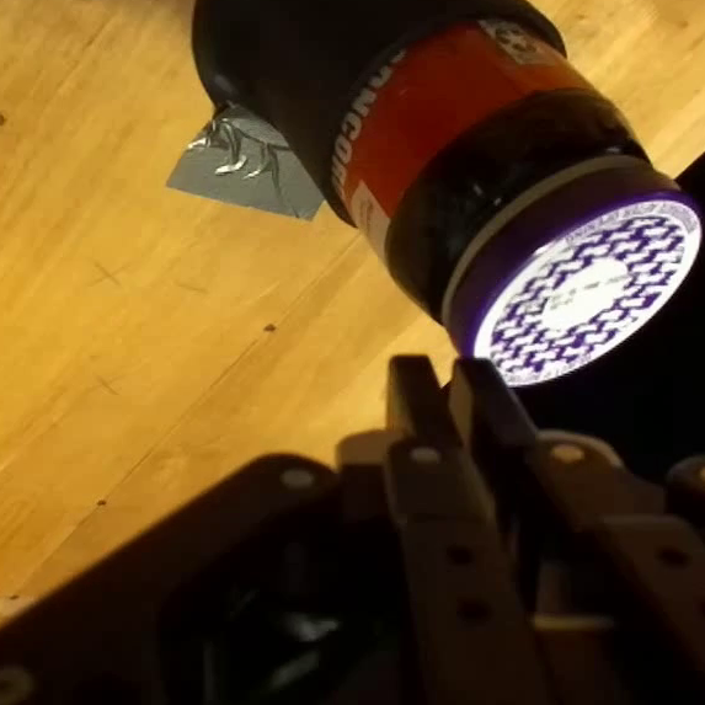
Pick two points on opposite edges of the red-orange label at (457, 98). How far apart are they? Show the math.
Actual size ≈ 6.3 cm
Endpoints: (340, 195), (534, 36)
Size in pixels = √((534 - 340)² + (195 - 36)²) = 251 px
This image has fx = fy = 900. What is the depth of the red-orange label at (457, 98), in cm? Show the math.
Distance from the camera = focal length × actual size / size in pixels = 900 × 6.3 / 251 = 22.6 cm
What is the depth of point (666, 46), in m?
0.384
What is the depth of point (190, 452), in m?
0.461
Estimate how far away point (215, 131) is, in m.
0.314
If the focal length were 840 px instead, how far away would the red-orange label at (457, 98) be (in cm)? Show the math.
Distance from the camera = focal length × actual size / size in pixels = 840 × 6.3 / 251 = 21.1 cm
